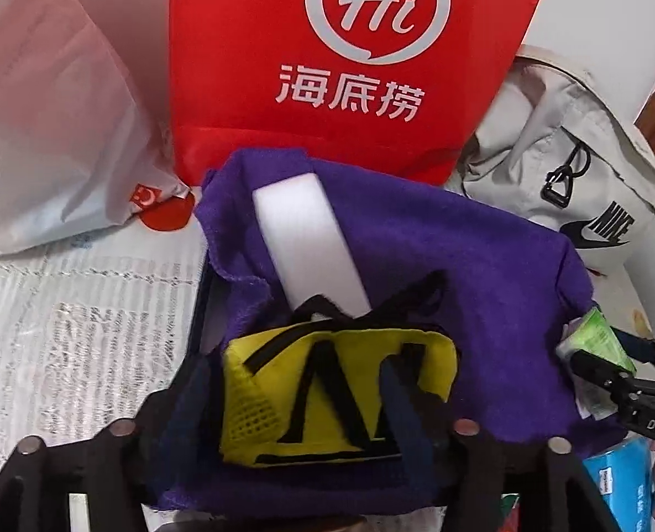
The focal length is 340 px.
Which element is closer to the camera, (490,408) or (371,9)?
(371,9)

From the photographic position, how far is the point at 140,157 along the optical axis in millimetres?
196

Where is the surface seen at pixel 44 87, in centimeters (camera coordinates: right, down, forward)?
(-12.7, -8.5, 9.8)

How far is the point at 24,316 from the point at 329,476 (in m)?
0.195

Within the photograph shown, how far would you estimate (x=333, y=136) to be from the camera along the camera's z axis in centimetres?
22.1

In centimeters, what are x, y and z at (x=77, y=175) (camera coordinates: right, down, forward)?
(-13.7, -5.2, 14.6)

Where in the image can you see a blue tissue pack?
(627, 492)

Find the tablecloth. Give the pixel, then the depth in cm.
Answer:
[51,331], 14.4 cm

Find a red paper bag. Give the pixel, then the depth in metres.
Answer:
(343, 28), 0.157 metres

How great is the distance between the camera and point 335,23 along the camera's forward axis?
153 millimetres

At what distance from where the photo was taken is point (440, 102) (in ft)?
0.685

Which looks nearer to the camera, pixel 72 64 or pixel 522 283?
pixel 72 64

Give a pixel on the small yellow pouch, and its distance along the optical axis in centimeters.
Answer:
[338, 388], 13.5 centimeters

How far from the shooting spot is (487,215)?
26.4 cm

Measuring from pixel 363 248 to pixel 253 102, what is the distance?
0.123 meters

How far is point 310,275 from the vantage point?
0.493ft

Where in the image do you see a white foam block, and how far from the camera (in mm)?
(305, 243), 154 mm

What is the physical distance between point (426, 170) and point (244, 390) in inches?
8.73

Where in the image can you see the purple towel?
[466, 287]

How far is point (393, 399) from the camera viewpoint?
9.6 cm

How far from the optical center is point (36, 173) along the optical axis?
119 mm

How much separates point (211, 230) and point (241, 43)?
10.8cm
